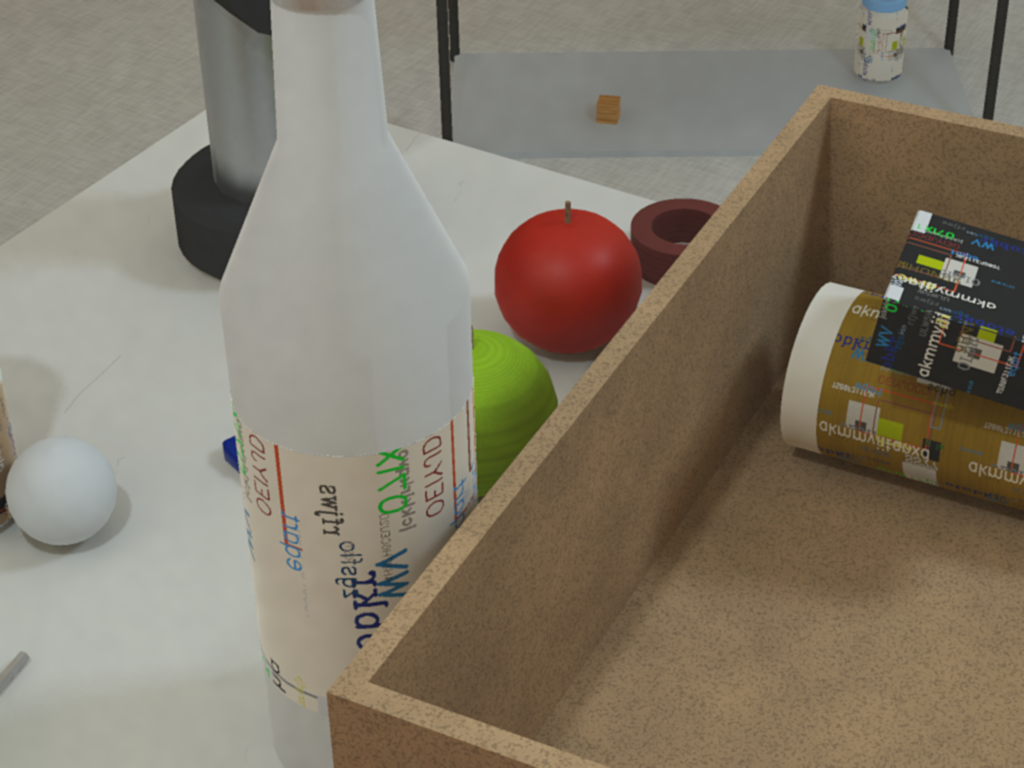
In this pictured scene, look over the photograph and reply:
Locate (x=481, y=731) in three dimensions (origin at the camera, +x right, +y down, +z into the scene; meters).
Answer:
(-0.008, 0.095, 0.565)

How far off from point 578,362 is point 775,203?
13.3 cm

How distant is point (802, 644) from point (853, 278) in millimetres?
204

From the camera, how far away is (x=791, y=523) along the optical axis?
2.677 feet

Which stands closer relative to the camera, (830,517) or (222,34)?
(830,517)

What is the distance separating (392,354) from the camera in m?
0.599

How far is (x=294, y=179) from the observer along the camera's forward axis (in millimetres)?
587

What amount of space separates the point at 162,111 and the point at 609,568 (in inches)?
79.07

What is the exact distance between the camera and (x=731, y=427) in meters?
0.848

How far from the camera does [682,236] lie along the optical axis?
990mm

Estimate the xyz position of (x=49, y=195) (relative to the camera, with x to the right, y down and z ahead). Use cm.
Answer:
(-55.7, -22.7, 248.7)

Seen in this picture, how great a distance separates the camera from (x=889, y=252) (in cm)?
88.4

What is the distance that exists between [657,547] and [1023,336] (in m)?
0.161

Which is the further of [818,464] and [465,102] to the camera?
[465,102]

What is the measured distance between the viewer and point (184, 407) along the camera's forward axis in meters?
0.891

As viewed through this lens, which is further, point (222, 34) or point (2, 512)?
point (222, 34)

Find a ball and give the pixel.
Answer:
[61, 490]

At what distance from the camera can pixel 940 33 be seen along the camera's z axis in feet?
9.169
